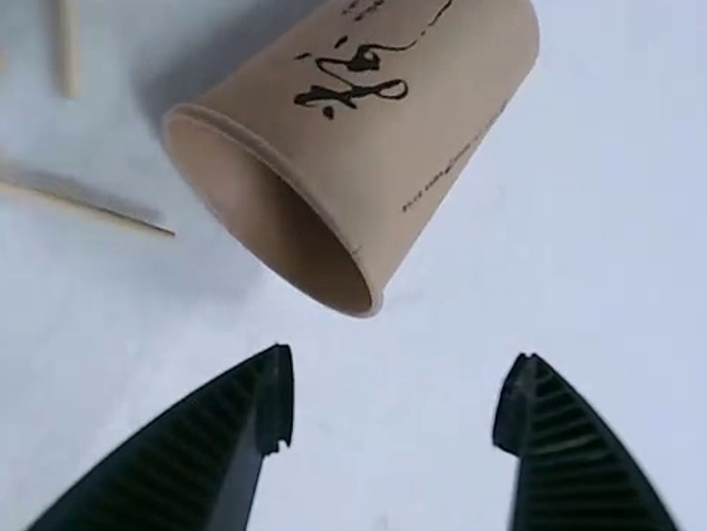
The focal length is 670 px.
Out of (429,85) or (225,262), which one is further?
(225,262)

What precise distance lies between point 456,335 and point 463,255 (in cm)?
3.2

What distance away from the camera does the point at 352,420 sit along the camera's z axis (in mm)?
248

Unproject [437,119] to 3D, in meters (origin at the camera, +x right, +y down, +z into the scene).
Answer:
(0.020, -0.036, 0.166)

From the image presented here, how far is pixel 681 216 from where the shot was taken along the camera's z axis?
307 millimetres

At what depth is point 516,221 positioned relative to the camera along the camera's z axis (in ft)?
0.867

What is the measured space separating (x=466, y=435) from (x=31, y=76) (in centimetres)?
20.6

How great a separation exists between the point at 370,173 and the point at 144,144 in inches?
3.04

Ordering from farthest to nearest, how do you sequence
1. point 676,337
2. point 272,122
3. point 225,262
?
point 676,337, point 225,262, point 272,122

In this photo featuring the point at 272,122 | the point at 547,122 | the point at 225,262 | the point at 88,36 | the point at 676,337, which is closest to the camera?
the point at 272,122

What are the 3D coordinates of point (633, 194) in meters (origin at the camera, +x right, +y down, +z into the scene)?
(0.119, -0.030, 0.290)

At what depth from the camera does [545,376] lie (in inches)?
4.84

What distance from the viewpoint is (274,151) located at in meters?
0.145

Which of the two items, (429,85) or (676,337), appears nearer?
(429,85)

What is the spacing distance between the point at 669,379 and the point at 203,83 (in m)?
0.262

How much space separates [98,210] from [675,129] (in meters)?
0.238

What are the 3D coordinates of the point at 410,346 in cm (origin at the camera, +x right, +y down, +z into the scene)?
(2.2, 3.1, 25.4)

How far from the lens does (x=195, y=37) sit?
194 millimetres

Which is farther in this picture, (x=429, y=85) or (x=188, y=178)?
(x=188, y=178)

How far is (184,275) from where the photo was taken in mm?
207

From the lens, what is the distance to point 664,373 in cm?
32.8

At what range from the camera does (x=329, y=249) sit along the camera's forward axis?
200 millimetres

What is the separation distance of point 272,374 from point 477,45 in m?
0.100
